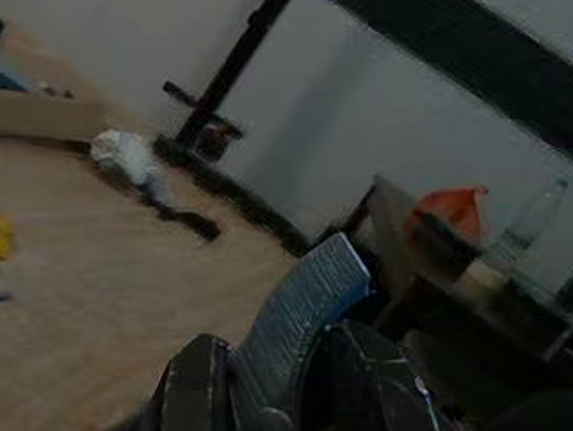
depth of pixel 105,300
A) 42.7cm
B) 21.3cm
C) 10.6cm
A)
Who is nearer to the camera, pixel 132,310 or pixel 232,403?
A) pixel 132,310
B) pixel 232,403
B)
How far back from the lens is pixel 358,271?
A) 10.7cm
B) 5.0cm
A)
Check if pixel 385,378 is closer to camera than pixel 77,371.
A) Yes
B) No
A)
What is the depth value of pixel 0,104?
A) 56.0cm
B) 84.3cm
A)
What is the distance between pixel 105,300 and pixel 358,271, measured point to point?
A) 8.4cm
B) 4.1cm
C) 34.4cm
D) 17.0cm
C)
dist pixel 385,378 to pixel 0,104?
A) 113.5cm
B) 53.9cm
B)
